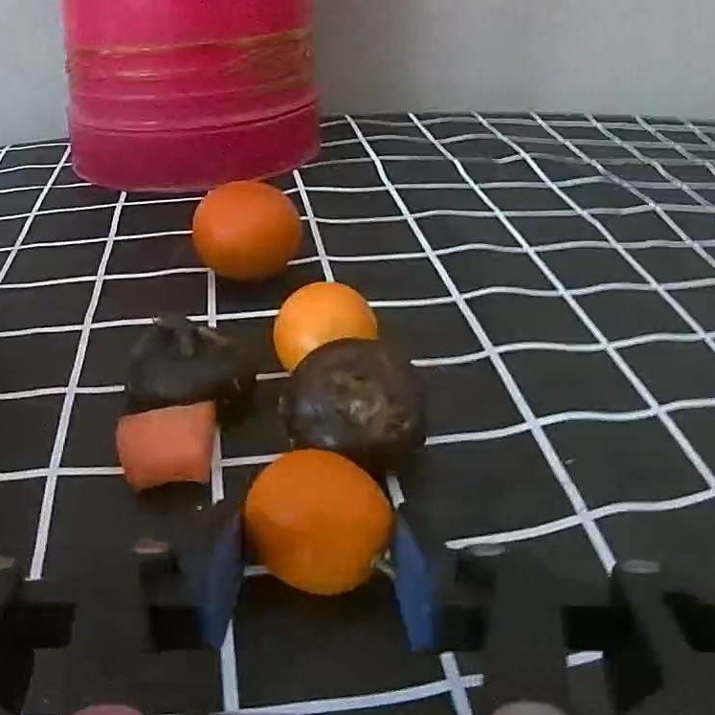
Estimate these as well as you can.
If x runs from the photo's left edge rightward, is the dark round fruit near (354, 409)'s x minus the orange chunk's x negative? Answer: no
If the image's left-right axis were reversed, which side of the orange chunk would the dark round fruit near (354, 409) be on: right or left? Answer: left
